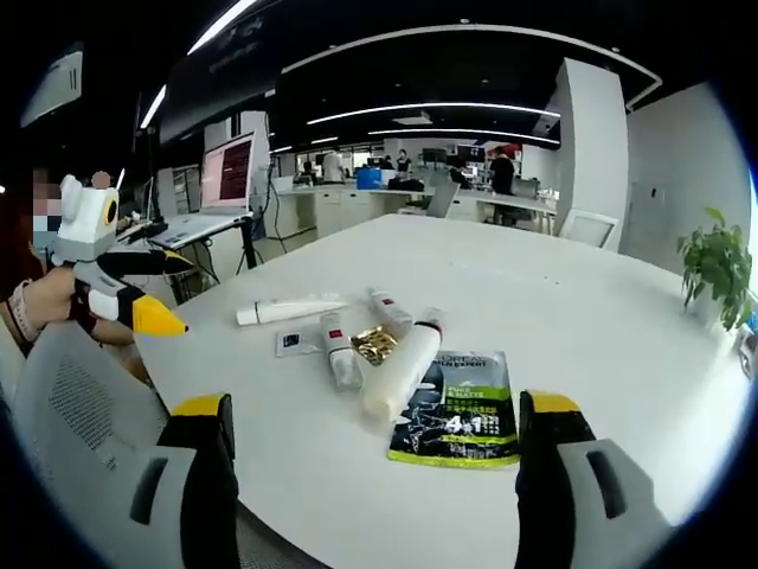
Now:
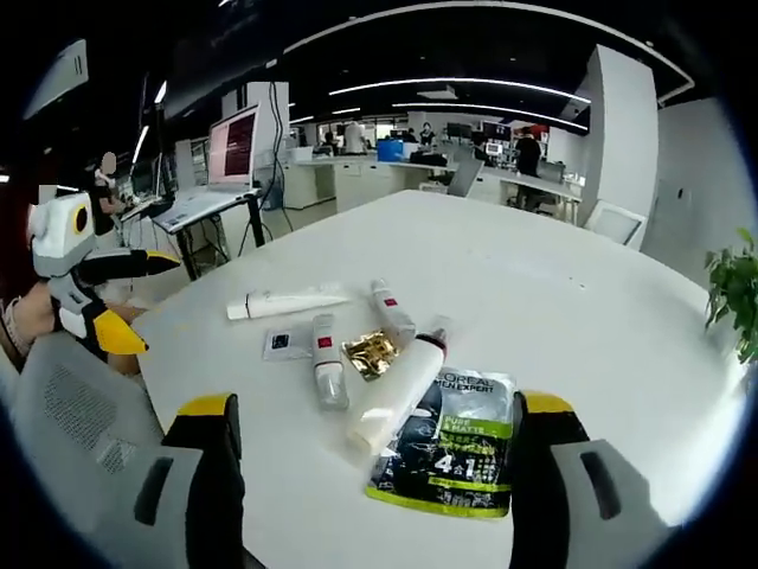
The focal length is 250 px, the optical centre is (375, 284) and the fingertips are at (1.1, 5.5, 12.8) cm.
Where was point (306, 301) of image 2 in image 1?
[310, 307]
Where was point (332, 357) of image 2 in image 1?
[344, 344]
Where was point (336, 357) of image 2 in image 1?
[348, 344]
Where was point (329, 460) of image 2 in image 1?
[349, 430]
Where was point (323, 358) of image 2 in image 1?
[336, 346]
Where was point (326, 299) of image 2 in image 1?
[328, 304]
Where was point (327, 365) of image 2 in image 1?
[340, 351]
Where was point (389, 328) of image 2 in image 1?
[388, 323]
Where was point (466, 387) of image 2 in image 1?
[462, 364]
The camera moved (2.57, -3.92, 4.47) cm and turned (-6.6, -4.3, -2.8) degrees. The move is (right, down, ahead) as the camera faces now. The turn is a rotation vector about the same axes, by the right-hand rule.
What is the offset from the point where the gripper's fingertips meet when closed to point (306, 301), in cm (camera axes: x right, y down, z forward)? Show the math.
Same point in image 1: (310, 307)
Lens distortion: small
Corrected for the turn = (310, 307) rotated by (6.6, 4.3, 2.8) degrees = (330, 275)
Shift in y = 275 - 301 = -26 px
Pixels from centre = 275 - 284 = -9 px
Depth = (focal length * move down - pixels from centre * move ahead) / shift = (250 * (-3.92) - (-9) * 4.47) / (-26) = (-980 - (-40.23)) / (-26) = -939.77 / (-26) = 36.1 cm
Right of the camera ~ -10.4 cm
Down from the camera ~ 2.5 cm
Offset = (right, down, depth) - fingertips = (-10.4, 2.5, 36.1) - (1.1, 5.5, 12.8) = (-11.5, -3.0, 23.3) cm
Between the fingers? no
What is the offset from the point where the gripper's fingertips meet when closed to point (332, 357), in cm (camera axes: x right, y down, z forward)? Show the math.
Same point in image 1: (344, 344)
Lens distortion: small
Corrected for the turn = (344, 344) rotated by (6.6, 4.3, 2.8) degrees = (361, 313)
Shift in y = 313 - 357 = -44 px
Pixels from centre = 313 - 284 = 29 px
Depth = (focal length * move down - pixels from centre * move ahead) / shift = (250 * (-3.92) - 29 * 4.47) / (-44) = (-980 - 129.63) / (-44) = -1109.63 / (-44) = 25.2 cm
Right of the camera ~ -4.6 cm
Down from the camera ~ 7.6 cm
Offset = (right, down, depth) - fingertips = (-4.6, 7.6, 25.2) - (1.1, 5.5, 12.8) = (-5.7, 2.1, 12.4) cm
Between the fingers? no
